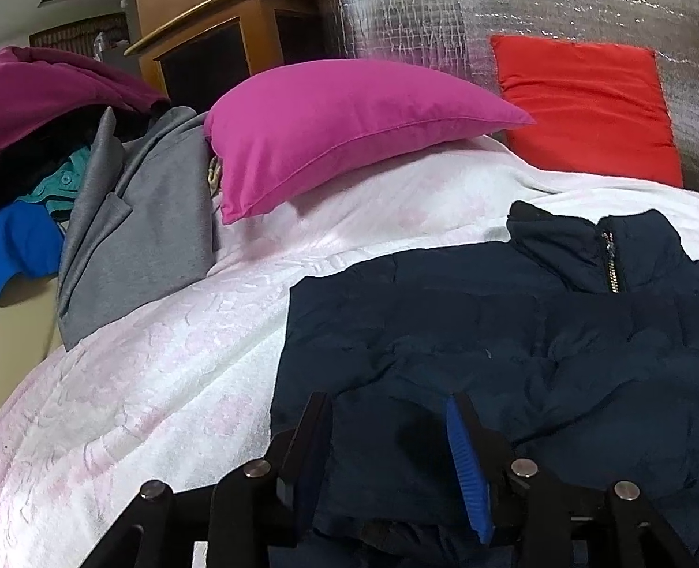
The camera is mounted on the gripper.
What's the camera depth reading for the spot at (215, 434)?
(A) 148 mm
(B) 101 mm
(C) 217 mm
-> C
What's the 3D distance the white bedspread near (156, 365) to the spot at (377, 531)?
(A) 265 mm
(B) 1639 mm
(C) 487 mm
(D) 893 mm
-> A
How much distance separates the camera from the white bedspread near (156, 365)?
(A) 144 mm
(B) 207 mm
(C) 300 mm
(D) 99 mm
-> C
What is the depth value of the spot at (449, 86)?
(A) 167 mm
(B) 377 mm
(C) 251 mm
-> B
Which one is less deep in the scene, the spot at (237, 284) or the spot at (578, 159)?
(A) the spot at (237, 284)
(B) the spot at (578, 159)
-> A
